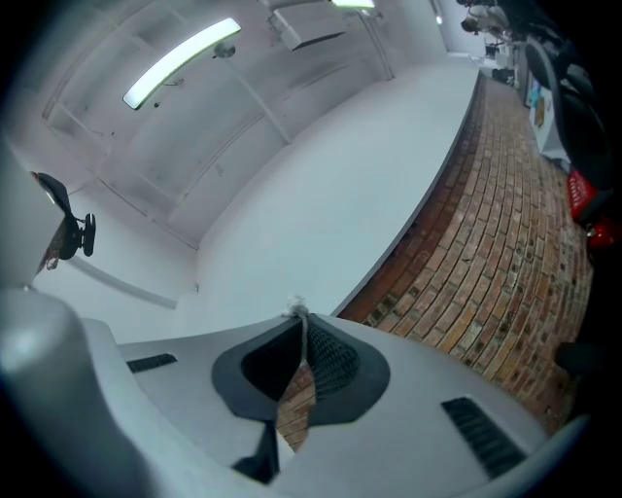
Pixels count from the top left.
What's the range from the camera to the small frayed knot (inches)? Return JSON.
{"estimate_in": 3.4}
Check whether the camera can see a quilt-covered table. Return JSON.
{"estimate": false}
